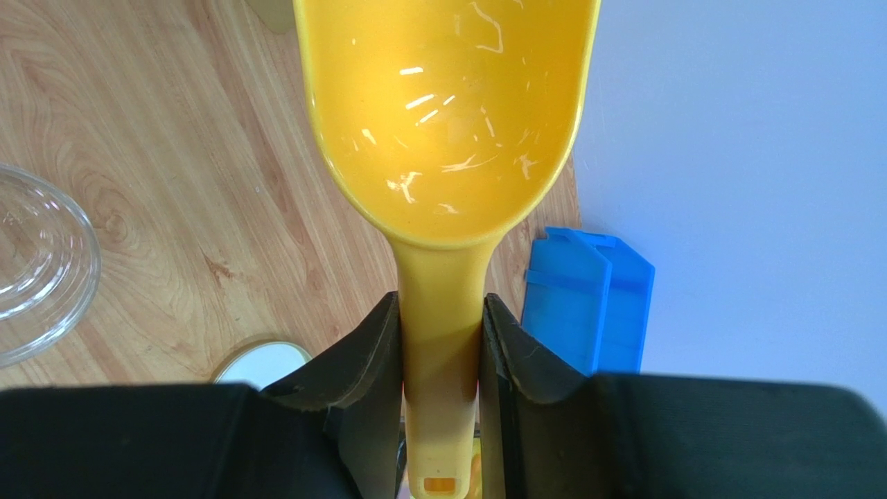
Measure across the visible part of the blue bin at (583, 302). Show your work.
Real span ≈ 17.8 cm
Edge pixels: (524, 294), (649, 311)
Span in the image = sqrt((649 - 524)^2 + (311 - 294)^2) = 126 px
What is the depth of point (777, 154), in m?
0.489
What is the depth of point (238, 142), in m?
0.294
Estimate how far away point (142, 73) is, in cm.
24.9
